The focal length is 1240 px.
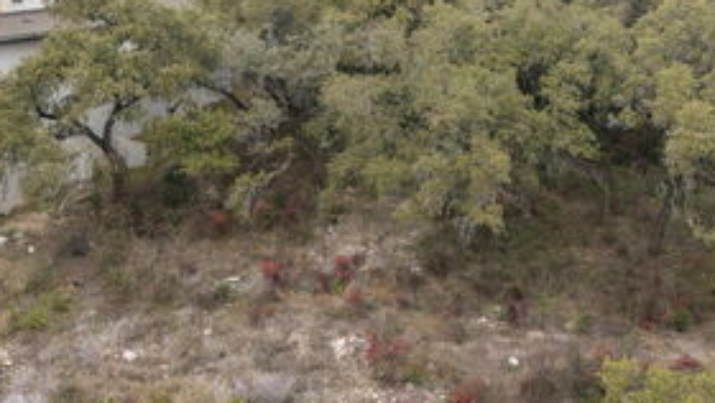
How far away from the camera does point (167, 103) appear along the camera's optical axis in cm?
3268

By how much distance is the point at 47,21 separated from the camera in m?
38.2

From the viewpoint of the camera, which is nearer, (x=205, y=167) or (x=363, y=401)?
(x=363, y=401)

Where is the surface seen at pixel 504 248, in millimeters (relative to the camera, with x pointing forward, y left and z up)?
(29587, -3524, -1136)

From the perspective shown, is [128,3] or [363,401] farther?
[128,3]

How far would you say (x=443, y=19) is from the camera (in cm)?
3032

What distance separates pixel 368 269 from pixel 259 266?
2.64 meters

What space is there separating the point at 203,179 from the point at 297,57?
13.5 feet

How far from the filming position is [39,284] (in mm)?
29157

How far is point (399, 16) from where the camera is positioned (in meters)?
33.5

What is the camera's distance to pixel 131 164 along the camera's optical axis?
36469mm

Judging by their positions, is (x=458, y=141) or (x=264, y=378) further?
(x=458, y=141)

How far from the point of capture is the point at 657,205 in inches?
1256

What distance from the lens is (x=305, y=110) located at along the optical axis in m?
34.9

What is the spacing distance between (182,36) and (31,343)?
875cm

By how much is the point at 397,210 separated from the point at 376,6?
8.40 m

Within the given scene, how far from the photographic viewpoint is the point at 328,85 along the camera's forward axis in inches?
1183

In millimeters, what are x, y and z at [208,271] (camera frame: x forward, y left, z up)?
(29093, 3511, -1655)

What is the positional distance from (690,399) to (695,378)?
0.48m

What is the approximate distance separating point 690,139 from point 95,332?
13.5m

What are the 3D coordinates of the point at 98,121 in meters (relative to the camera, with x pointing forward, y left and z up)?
(35.71, 7.44, 2.30)
